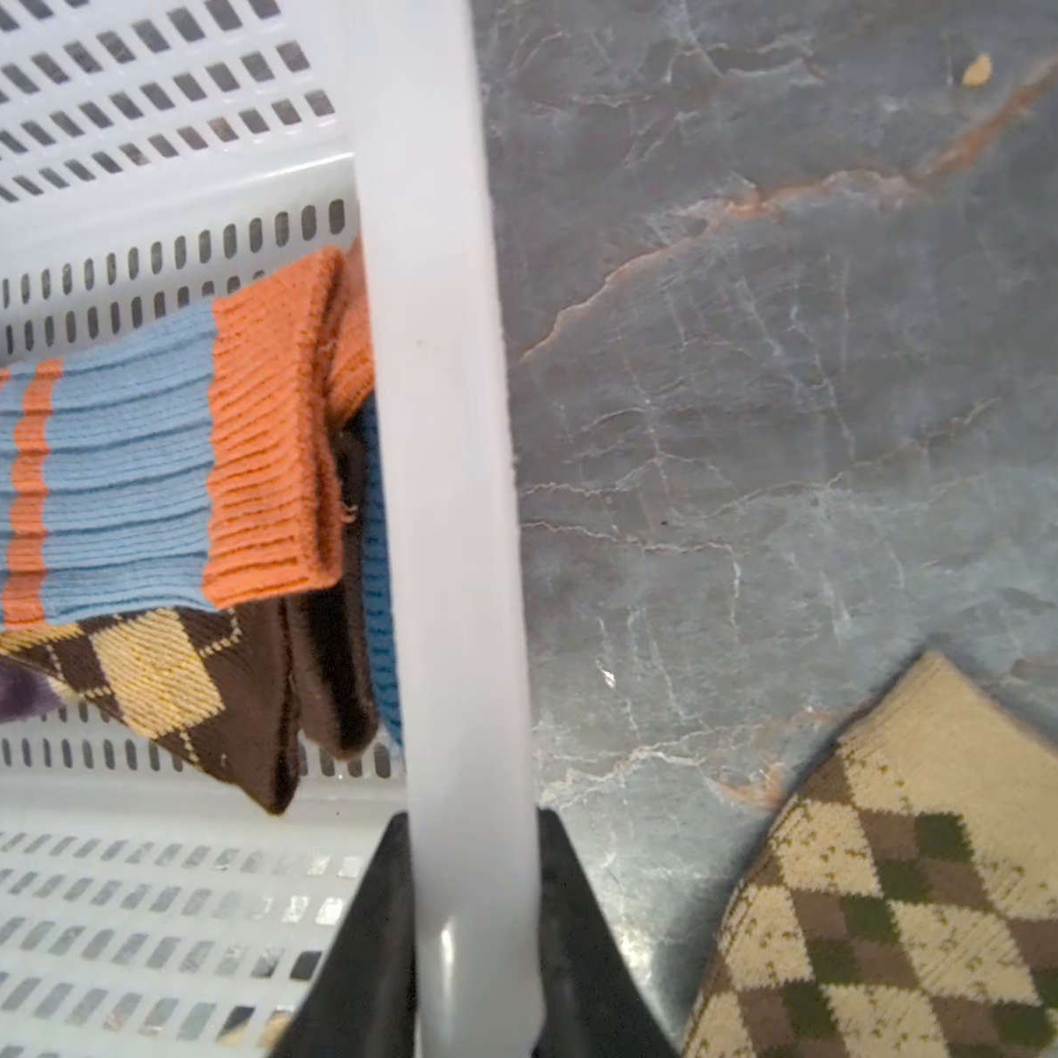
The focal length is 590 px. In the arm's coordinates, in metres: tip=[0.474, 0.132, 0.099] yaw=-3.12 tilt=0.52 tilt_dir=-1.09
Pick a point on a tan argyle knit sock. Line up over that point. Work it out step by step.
Tan argyle knit sock: at (958, 879)
Going straight down, the gripper lands at: (469, 853)
Offset right in the image ≈ 0.106 m
Offset up in the image ≈ -0.034 m
Image right, in the arm's axes = (cos(yaw), sin(yaw)) = (cos(-3.12), sin(-3.12)) = (-1.000, -0.022)
Image up, in the arm's axes = (-sin(yaw), cos(yaw)) = (0.022, -1.000)
Move = offset right × image right + offset up × image up = 0.106 × (-1.000, -0.022) + (-0.034) × (0.022, -1.000) = (-0.107, 0.032) m
Target = tip + move = (0.474, 0.132) + (-0.107, 0.032) = (0.367, 0.164) m
Length of the move = √((-0.107)² + 0.032²) = 0.112 m
Lined up before the move (within 0.02 m)? 0.112 ≥ 0.02, so no
